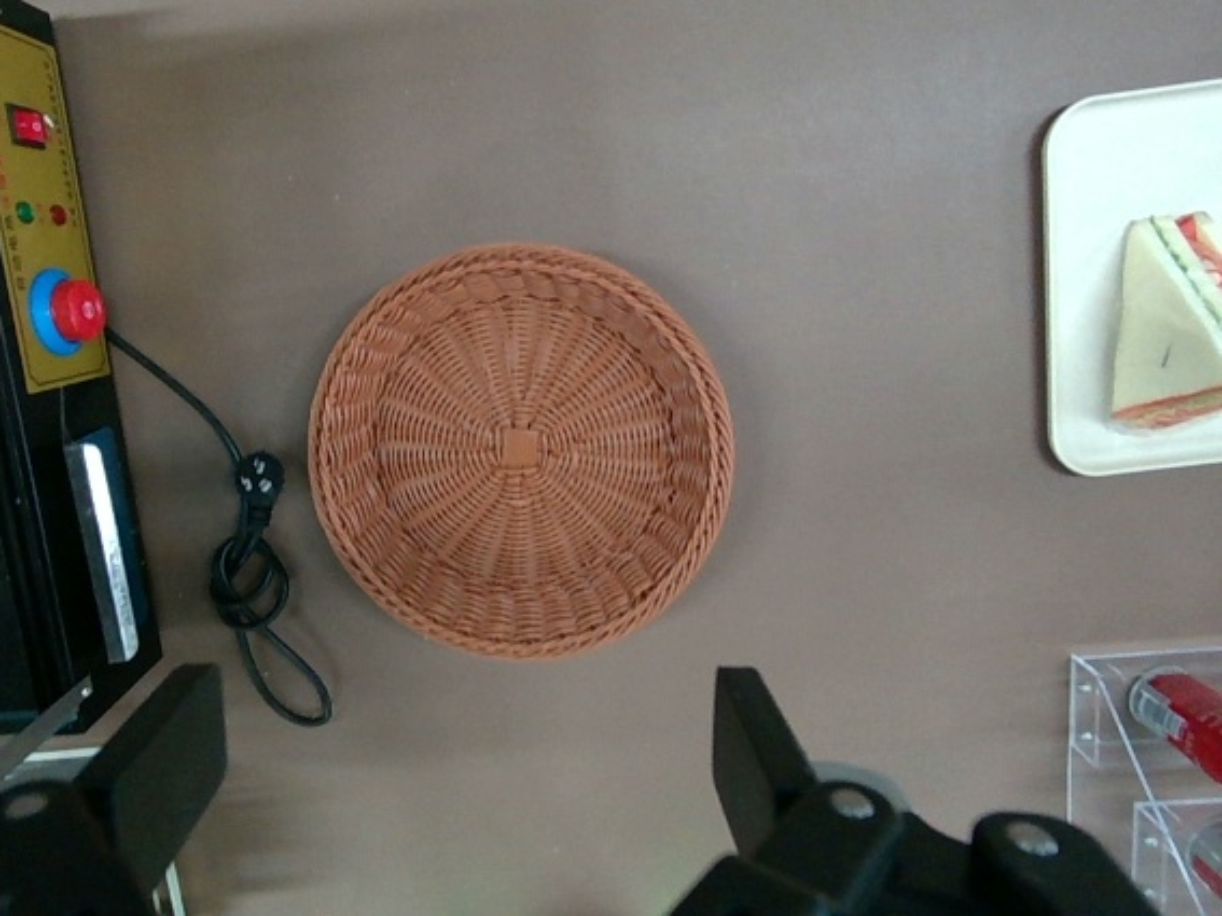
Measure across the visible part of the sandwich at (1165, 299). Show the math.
Physical size: about 14.6 cm
Edges: (1165, 216), (1165, 427)
Size in the image = 427 - 216 = 211 px
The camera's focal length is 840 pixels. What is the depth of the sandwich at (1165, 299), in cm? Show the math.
Distance from the camera = focal length * physical size / size in the image = 840 * 14.6 / 211 = 58.1 cm
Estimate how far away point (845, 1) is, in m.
0.56
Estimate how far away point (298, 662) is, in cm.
66.1
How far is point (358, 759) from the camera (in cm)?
68.2
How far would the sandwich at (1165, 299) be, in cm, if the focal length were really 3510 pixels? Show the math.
Distance from the camera = focal length * physical size / size in the image = 3510 * 14.6 / 211 = 242.9 cm
